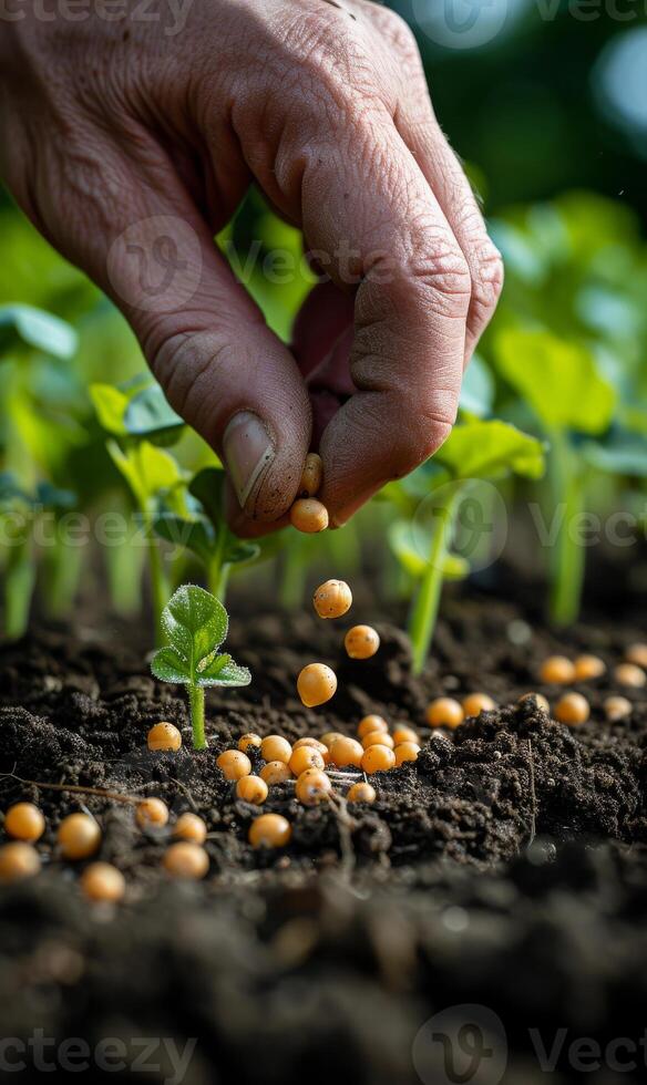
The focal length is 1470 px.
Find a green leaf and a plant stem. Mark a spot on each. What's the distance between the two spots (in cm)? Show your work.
Green leaf: pixel (556, 380), depth ≈ 37.7 cm
Plant stem: pixel (567, 539), depth ≈ 40.2 cm
Difference in the image plane ≈ 4.1 cm
Depth difference = 40.2 − 37.7 = 2.5 cm
Straight-line distance = √(difference in the image plane² + depth difference²) = √(4.1² + 2.5²) = 4.8 cm
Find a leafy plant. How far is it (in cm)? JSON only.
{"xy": [443, 506], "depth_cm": 34.5}
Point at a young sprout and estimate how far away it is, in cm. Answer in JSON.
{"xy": [195, 652], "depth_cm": 26.7}
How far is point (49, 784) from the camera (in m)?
0.256
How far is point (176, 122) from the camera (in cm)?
27.5
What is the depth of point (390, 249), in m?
0.249
